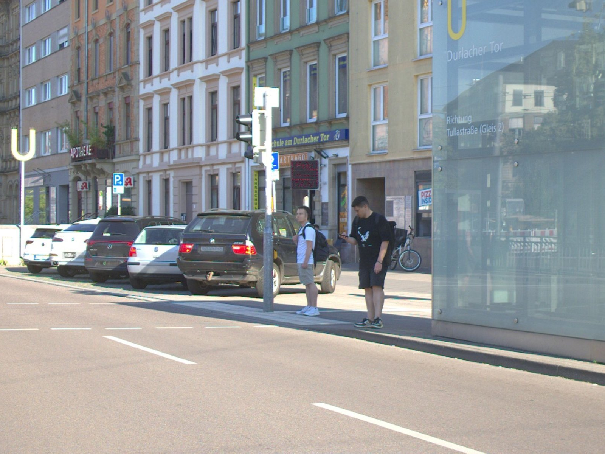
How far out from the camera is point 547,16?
536 inches

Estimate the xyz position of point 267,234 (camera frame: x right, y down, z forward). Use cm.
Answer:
(-69, 14, 2531)

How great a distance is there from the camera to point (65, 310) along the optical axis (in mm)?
20539

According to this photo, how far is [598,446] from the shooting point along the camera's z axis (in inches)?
346

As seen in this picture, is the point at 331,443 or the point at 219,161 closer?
the point at 331,443

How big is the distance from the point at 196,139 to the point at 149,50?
8021mm

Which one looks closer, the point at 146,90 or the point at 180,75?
the point at 180,75

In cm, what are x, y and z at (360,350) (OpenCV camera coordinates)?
(67, 140, 1483)

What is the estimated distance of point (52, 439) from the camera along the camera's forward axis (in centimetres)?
860

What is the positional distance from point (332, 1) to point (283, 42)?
4404mm

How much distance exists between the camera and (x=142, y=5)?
214ft

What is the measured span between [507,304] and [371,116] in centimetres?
2816

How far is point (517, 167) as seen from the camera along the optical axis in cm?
1409

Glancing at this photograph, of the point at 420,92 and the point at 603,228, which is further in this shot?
the point at 420,92

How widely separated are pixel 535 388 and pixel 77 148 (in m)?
68.7

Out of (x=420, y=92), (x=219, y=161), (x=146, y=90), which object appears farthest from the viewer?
(x=146, y=90)

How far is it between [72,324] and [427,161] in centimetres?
2276

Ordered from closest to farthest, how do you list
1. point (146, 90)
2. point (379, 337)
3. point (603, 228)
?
point (603, 228), point (379, 337), point (146, 90)

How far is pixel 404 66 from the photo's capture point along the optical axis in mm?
40124

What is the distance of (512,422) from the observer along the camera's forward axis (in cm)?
964

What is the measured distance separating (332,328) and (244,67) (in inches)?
1411

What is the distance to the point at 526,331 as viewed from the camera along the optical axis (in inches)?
550

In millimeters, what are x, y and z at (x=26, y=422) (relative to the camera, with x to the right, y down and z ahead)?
(-1992, 1397, 9384)
